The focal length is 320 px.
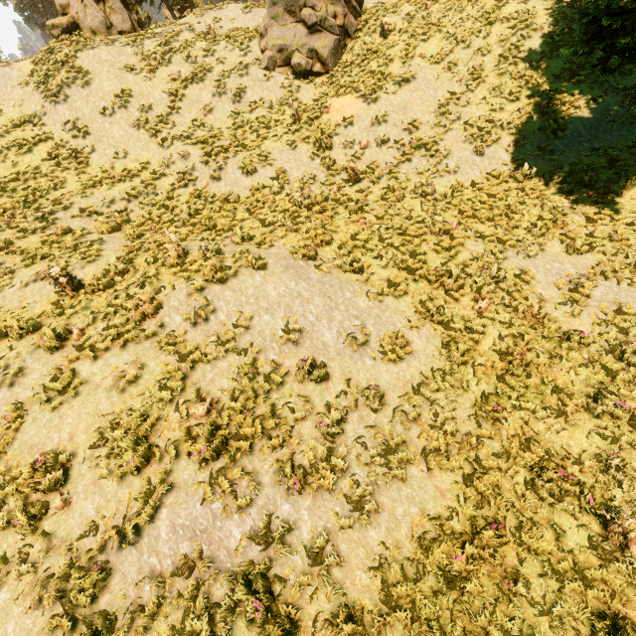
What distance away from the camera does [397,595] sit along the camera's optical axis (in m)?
4.59

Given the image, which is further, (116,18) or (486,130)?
(116,18)

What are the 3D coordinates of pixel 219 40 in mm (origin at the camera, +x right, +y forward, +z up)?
(-4783, 15383, 13436)

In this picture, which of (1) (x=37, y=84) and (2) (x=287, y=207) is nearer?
(2) (x=287, y=207)

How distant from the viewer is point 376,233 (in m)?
9.68

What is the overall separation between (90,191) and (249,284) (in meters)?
8.84

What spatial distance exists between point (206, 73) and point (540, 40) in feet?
46.8

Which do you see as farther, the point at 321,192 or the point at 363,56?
the point at 363,56

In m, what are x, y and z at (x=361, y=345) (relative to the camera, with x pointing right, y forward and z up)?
(0.98, 7.20, -0.62)

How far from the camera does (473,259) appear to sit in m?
9.12

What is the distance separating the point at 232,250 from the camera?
8.70m

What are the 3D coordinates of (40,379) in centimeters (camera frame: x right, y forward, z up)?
(-556, 636, -122)

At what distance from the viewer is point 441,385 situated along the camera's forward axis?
6.85 m

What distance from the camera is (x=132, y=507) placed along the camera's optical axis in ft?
16.3

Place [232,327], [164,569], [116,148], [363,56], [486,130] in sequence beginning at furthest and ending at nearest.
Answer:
[363,56]
[116,148]
[486,130]
[232,327]
[164,569]

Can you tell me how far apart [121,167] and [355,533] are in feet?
49.0

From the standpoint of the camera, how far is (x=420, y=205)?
35.7 ft

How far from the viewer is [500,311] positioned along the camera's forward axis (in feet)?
26.1

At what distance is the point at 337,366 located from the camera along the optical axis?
6945mm

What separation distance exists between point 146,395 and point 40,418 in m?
1.92

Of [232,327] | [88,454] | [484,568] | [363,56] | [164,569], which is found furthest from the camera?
[363,56]

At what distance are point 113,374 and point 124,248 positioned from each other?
14.6 feet

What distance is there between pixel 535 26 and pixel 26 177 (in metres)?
21.1
